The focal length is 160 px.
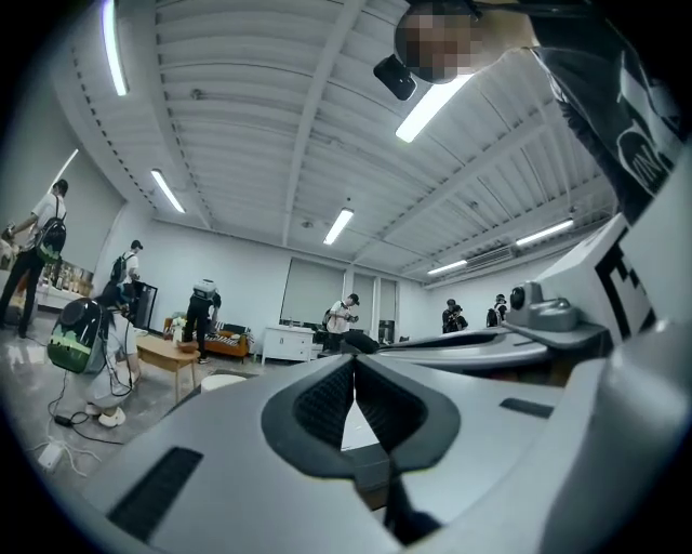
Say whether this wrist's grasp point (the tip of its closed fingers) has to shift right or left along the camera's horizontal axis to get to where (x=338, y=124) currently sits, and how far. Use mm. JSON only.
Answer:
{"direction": "left", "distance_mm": 105}

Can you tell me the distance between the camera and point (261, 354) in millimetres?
3175

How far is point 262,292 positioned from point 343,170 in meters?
3.087

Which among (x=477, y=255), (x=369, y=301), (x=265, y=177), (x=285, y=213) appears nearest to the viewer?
(x=265, y=177)

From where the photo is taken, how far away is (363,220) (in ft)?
9.820

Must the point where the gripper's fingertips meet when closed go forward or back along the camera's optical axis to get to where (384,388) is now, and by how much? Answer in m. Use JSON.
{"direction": "back", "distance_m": 0.035}

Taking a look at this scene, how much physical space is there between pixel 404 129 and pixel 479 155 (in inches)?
43.05

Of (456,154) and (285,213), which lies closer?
(456,154)

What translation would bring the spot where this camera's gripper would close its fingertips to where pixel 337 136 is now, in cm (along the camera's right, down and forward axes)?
(-12.3, -161.5, 139.9)

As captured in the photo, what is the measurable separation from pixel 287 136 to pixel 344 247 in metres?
2.818

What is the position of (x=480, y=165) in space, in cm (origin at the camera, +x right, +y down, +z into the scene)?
(153.4, -128.7, 136.4)

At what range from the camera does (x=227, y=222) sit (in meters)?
3.193

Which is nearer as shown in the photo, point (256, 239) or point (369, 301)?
point (256, 239)

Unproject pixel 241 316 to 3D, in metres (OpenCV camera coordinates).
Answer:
(-2.369, 0.905, 3.218)

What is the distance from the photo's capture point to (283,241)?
3.628 meters

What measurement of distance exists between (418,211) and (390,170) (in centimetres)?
80.4

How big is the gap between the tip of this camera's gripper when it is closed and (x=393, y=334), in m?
5.115

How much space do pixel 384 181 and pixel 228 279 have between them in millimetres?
3728

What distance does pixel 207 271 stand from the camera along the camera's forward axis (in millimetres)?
3064

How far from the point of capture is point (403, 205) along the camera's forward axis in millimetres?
2475

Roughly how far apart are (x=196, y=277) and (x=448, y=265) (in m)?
6.051

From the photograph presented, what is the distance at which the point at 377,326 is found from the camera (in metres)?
4.608

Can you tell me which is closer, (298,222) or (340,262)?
(298,222)

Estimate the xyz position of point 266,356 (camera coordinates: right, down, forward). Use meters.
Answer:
(-1.602, 1.587, 2.833)

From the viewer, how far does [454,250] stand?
11.118 feet

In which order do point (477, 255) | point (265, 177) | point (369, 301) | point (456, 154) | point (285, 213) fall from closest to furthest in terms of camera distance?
point (456, 154) → point (265, 177) → point (285, 213) → point (477, 255) → point (369, 301)

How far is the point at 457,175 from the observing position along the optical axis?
1677 millimetres
